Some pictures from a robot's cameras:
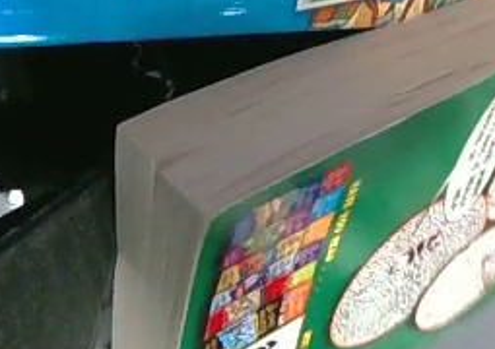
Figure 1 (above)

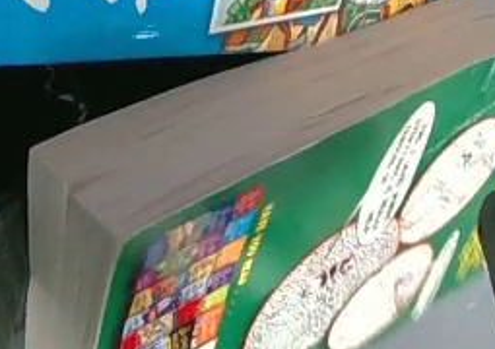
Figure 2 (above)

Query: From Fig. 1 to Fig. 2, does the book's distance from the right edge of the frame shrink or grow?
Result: Grow.
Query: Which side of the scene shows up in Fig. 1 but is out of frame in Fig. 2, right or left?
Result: Left.
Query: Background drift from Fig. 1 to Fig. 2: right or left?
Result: Left.
